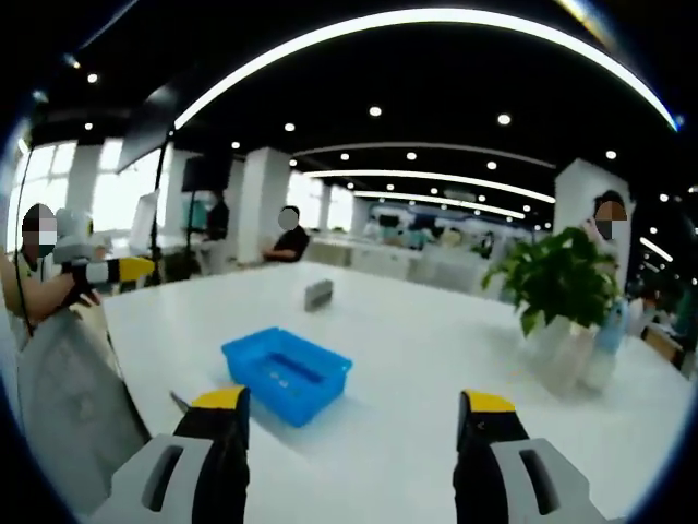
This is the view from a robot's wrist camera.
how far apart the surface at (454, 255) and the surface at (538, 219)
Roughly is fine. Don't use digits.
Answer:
four hundred twenty-seven centimetres
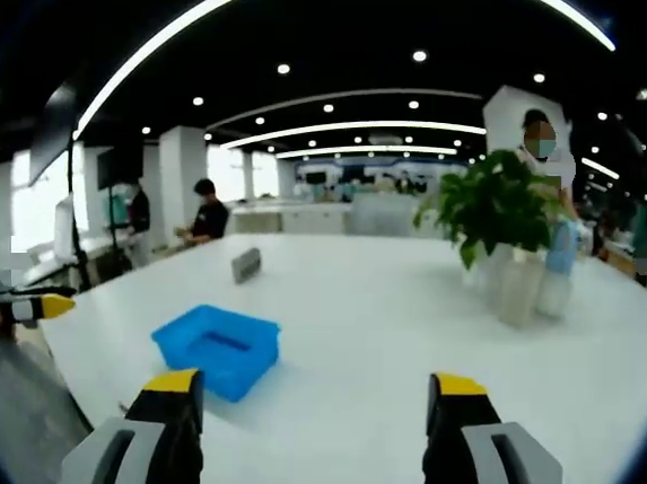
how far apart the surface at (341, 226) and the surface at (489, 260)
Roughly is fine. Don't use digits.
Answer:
two hundred thirty-four centimetres
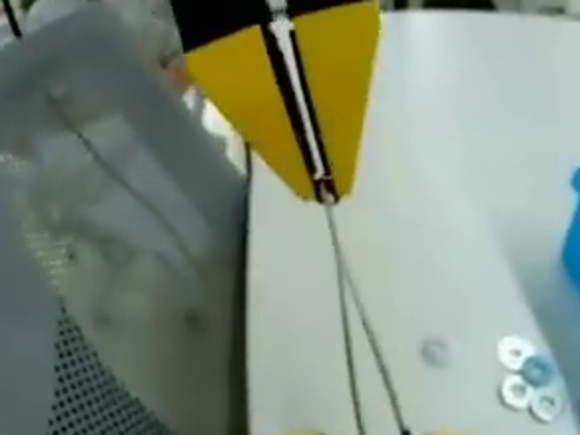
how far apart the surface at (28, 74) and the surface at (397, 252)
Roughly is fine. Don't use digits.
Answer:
twenty-one centimetres
